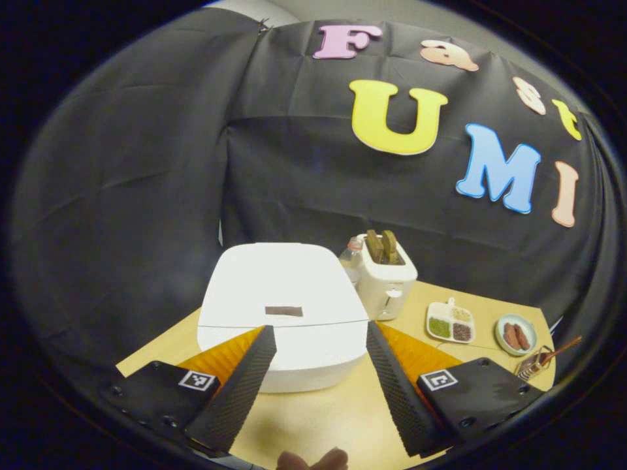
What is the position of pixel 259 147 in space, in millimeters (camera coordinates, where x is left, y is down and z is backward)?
(222, -403, -763)

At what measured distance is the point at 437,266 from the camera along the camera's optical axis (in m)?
0.716

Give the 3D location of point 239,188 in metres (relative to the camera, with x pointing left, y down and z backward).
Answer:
(0.328, -0.231, -0.861)

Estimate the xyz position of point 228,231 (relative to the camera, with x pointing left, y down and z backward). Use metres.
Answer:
(0.417, -0.021, -0.968)

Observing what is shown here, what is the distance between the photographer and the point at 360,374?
13.02 inches

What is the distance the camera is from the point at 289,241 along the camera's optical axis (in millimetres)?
879

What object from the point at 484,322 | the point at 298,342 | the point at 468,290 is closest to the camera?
the point at 298,342

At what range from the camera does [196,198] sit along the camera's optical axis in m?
0.749

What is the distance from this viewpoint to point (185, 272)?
0.772m

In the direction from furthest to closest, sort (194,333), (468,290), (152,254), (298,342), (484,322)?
1. (468,290)
2. (152,254)
3. (484,322)
4. (194,333)
5. (298,342)

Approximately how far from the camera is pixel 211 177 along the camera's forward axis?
30.91 inches

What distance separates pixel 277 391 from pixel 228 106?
3.596 feet

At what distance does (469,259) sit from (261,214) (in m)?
0.898

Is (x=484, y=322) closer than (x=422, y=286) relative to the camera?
Yes

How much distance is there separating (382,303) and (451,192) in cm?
49.9

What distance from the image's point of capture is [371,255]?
0.513m

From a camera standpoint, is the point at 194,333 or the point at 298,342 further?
the point at 194,333

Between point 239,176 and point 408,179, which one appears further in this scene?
point 239,176

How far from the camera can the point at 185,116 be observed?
0.553 metres

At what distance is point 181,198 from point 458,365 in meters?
0.884

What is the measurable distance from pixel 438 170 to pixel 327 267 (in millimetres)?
553

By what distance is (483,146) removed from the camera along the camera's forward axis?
1.600ft
